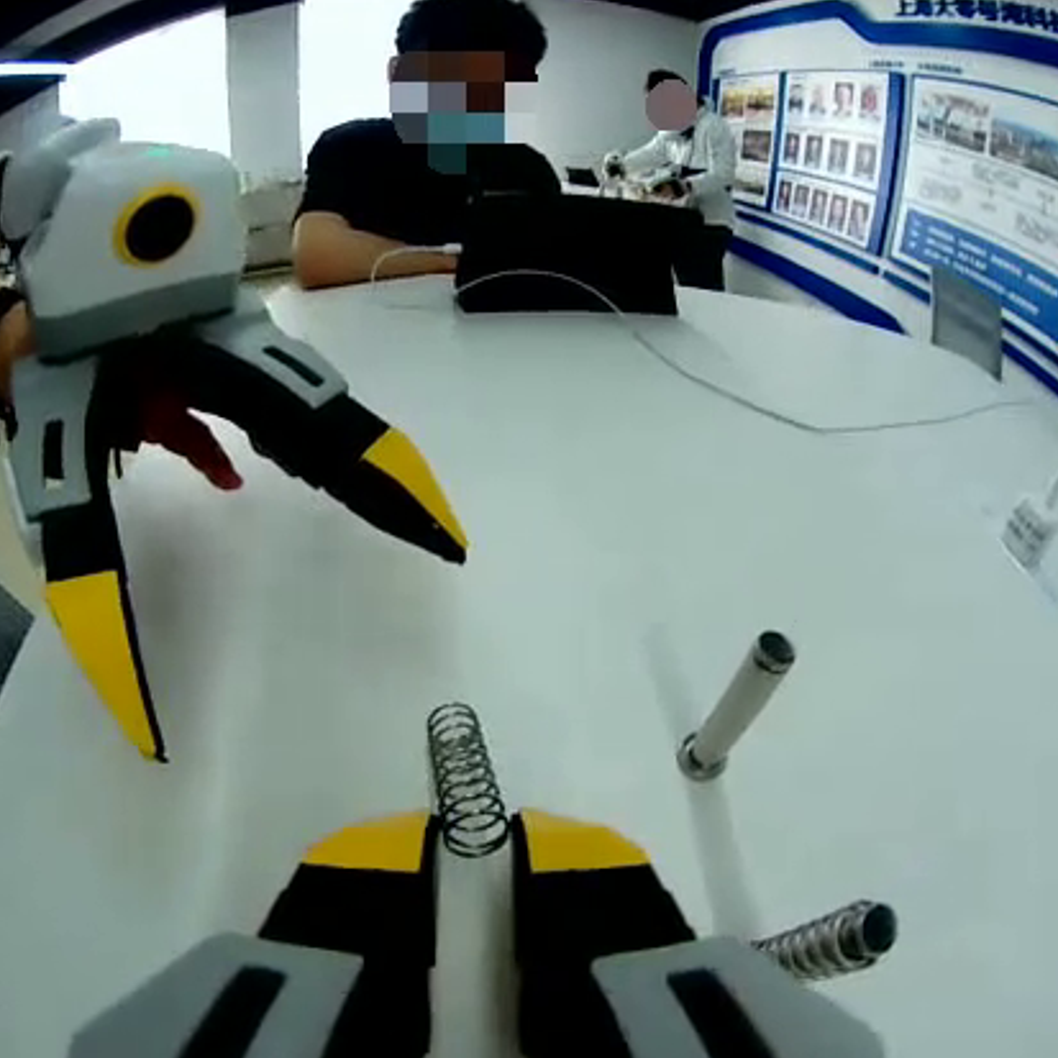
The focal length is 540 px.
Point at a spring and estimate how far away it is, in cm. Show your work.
Position in the image: (467, 785)
Edge pixels: (430, 789), (493, 773)
Apparent size = sqrt((493 - 430)**2 + (789 - 773)**2) = 65 px
Physical size ~ 1.9 cm
Distance from the camera = focal length * physical size / apparent size = 540 * 1.9 / 65 = 15.8 cm
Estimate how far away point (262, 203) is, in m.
3.125
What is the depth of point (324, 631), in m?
0.194
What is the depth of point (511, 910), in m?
0.123
